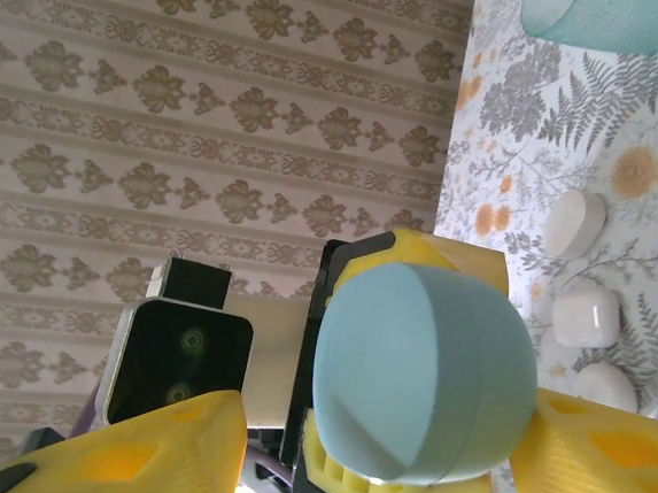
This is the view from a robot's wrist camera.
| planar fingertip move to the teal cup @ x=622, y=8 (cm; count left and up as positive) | [-16.6, 8.5] |
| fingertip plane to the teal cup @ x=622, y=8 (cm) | 25.4 |
